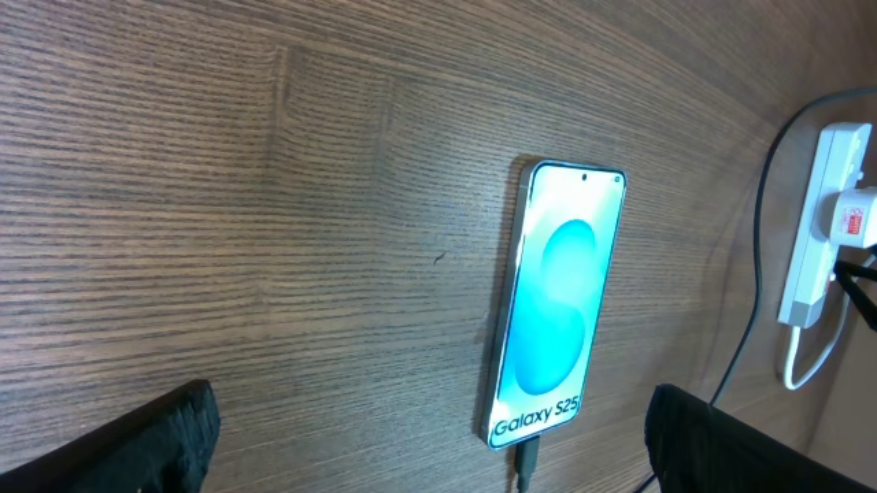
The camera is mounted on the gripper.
By how much, and which way, is the phone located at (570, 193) off to the side of the gripper? Reply in plain English. -> Probably 6.2 cm to the right.
distance from camera to the phone? Reply in plain English. -> That's 20.7 cm.
